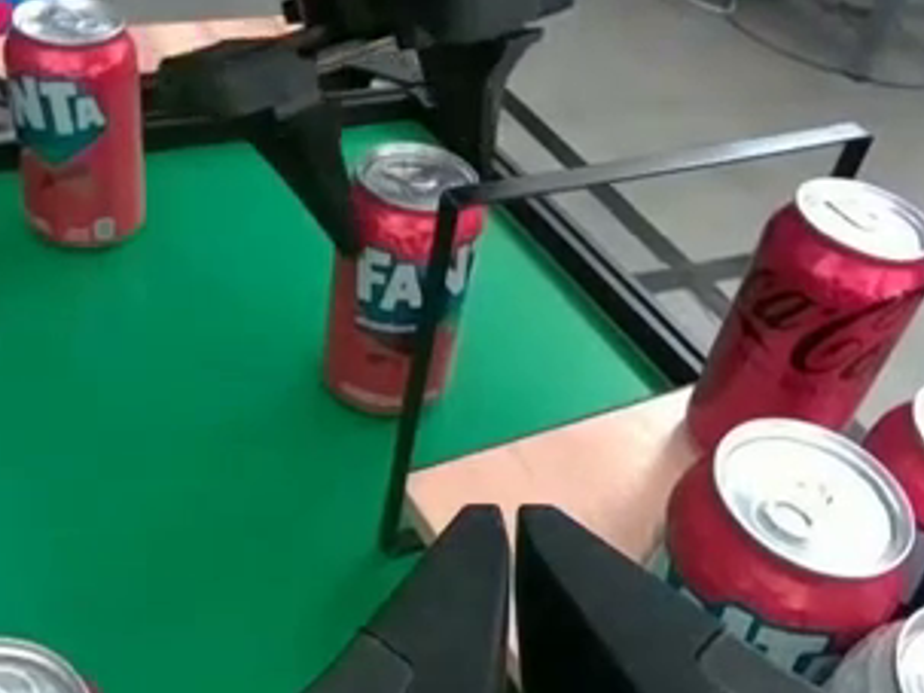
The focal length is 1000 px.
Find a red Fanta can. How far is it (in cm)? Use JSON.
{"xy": [410, 169], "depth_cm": 43.9}
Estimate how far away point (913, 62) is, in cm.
325.3
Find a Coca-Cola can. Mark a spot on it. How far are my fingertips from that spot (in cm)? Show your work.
Where the fingertips would meet: pixel (530, 556), depth ~ 10.9 cm
Coca-Cola can: pixel (843, 267), depth ~ 36.1 cm
Forward = object depth - fingertip depth = 36.1 - 10.9 = 25.2 cm
Right of the fingertips ~ 13.9 cm
Down from the fingertips ~ -6.2 cm
Distance = sqrt(forward**2 + right**2 + down**2) = sqrt(25.2**2 + 13.9**2 + (-6.2)**2) = 29.4 cm
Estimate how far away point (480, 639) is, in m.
0.07
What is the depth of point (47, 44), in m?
0.48
